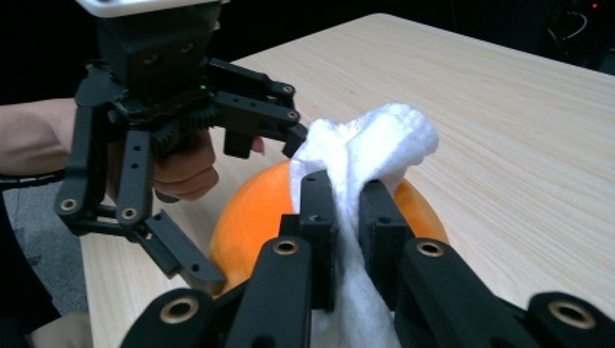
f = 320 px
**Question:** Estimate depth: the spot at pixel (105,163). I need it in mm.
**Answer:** 155mm.

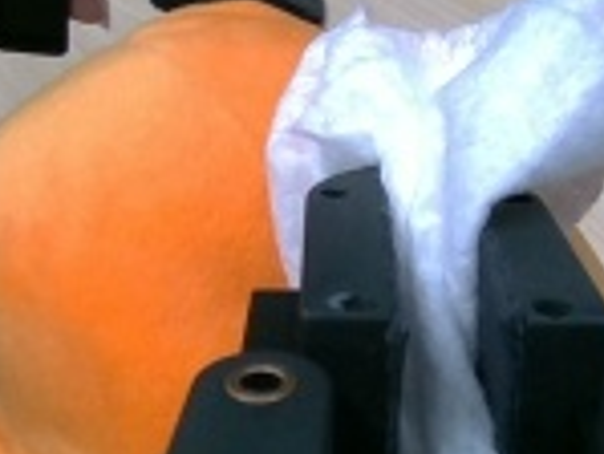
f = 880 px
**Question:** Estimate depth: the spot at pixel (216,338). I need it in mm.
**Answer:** 100mm.

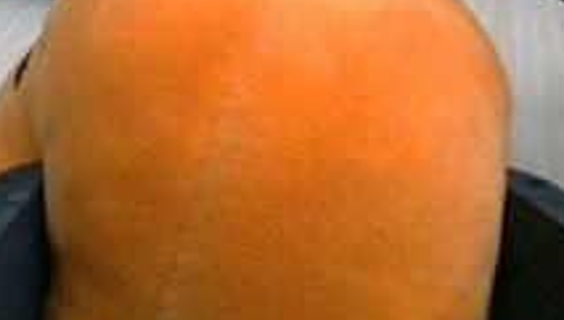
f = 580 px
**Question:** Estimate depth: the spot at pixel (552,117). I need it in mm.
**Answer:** 308mm.

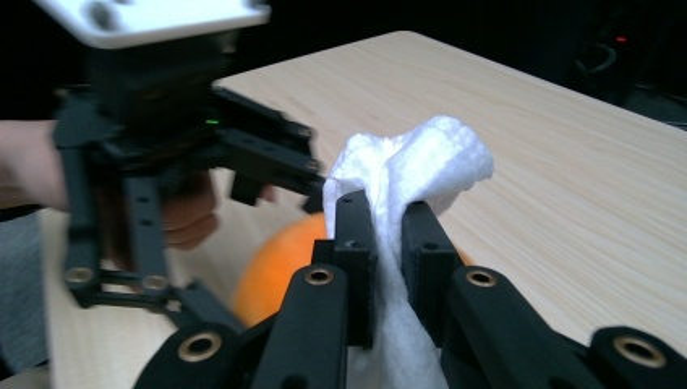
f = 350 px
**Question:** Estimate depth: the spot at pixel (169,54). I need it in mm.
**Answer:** 121mm.

